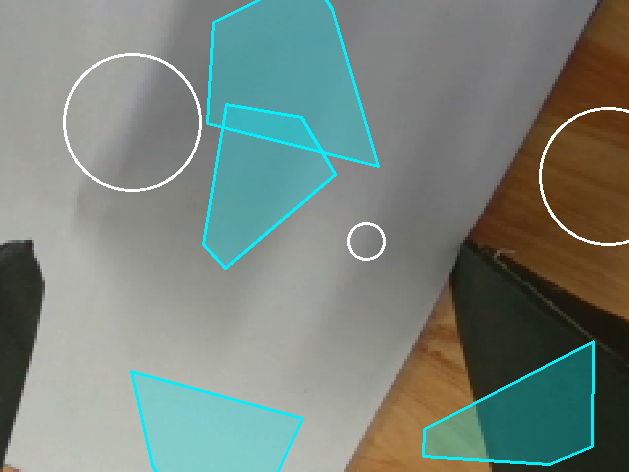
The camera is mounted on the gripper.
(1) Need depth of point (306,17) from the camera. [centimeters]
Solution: 13.3 centimetres
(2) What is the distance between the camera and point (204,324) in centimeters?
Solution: 17.4 centimetres
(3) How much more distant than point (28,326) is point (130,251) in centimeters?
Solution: 2.6 centimetres
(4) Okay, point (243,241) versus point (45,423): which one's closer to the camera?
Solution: point (243,241)
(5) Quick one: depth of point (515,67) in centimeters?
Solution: 13.3 centimetres
